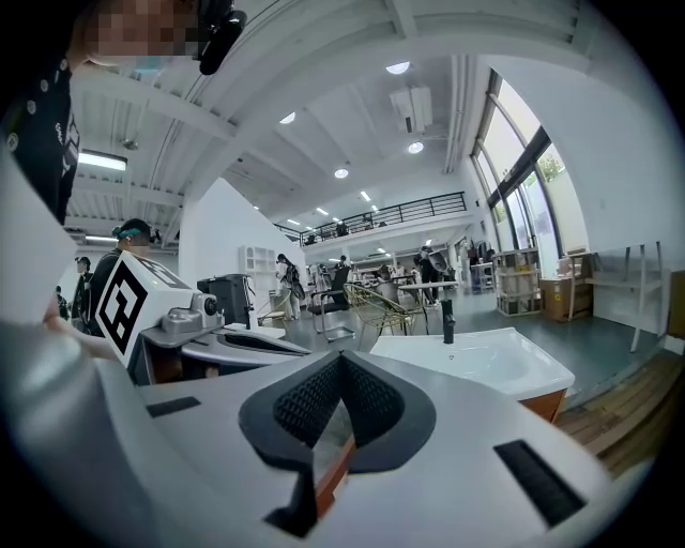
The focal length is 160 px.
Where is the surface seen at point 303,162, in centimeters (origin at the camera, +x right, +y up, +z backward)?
(-127.1, 375.4, -474.3)

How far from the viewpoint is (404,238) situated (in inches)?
224.61

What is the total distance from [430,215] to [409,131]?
287.7 centimetres

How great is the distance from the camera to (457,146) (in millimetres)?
3485

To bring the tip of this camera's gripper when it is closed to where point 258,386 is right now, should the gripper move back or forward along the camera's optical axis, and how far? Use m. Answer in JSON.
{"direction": "back", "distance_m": 0.049}

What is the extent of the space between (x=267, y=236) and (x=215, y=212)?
165.3 cm

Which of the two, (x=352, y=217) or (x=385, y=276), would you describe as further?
(x=352, y=217)

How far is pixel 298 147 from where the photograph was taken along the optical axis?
13.586ft

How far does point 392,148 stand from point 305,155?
284.9cm

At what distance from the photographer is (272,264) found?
4284mm

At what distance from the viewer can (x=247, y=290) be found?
2389 mm

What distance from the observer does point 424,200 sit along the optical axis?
5.221 m

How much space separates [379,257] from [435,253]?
10.660ft

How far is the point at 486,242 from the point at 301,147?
6235mm

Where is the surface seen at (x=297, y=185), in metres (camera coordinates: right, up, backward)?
(-1.708, 3.394, -5.687)

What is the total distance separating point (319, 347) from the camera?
1.852 metres

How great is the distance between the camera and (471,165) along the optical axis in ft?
11.961

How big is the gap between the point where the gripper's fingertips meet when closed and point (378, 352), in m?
0.556

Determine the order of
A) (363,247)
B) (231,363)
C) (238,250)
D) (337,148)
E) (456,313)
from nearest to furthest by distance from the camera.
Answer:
(231,363) < (456,313) < (238,250) < (337,148) < (363,247)

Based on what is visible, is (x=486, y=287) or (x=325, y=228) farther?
(x=325, y=228)

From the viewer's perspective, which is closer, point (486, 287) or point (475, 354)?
point (475, 354)

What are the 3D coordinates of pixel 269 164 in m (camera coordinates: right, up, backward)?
(-2.370, 3.595, -4.464)

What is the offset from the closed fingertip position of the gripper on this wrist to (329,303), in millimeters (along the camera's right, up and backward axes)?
(-160, -370, -2109)

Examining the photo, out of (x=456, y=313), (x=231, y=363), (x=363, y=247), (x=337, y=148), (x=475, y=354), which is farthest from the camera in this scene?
(x=363, y=247)

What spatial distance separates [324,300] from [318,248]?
4.894 metres

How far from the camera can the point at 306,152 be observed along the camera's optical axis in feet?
14.407

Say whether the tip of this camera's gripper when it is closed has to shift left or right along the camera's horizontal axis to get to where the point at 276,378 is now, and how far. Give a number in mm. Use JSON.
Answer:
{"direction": "left", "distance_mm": 24}
